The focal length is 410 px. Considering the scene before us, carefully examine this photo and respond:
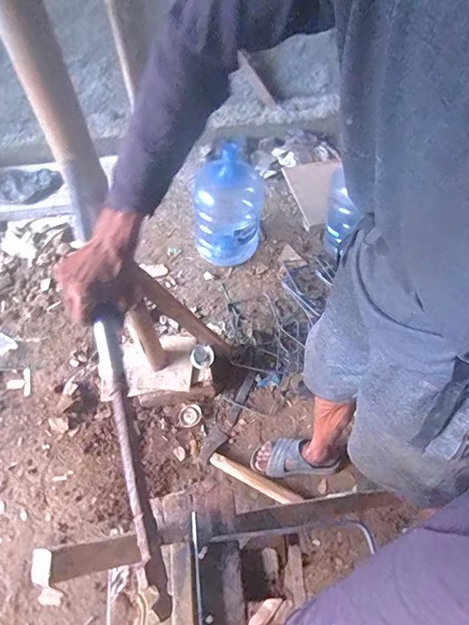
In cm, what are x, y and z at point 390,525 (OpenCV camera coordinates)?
(46.0, 62.9, 120.3)

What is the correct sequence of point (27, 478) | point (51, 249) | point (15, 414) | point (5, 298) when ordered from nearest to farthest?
point (27, 478), point (15, 414), point (5, 298), point (51, 249)

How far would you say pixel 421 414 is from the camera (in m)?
0.561

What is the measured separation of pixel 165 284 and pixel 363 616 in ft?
5.020

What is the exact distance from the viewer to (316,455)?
1.262m

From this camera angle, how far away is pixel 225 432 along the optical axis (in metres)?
1.378

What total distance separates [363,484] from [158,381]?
72.4cm

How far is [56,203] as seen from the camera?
1932 millimetres

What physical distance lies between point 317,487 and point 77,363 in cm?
93.8

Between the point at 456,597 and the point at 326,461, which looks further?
the point at 326,461

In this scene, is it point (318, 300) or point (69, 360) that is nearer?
point (69, 360)

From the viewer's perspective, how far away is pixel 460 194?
0.779ft

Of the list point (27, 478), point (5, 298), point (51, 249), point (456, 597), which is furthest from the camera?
point (51, 249)

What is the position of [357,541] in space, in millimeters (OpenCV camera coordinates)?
(355, 660, 1173)

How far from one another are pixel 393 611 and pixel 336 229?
64.27 inches

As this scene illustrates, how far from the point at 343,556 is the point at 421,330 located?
0.981 meters

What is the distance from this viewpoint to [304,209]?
208.2 cm

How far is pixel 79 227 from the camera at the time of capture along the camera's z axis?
1.931 metres

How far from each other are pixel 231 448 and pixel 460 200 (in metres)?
1.232

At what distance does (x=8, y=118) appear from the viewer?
1.964 m

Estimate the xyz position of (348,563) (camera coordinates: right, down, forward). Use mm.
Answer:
(322, 710, 1151)

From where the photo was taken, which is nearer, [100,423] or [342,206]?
[100,423]

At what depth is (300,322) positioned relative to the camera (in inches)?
65.15
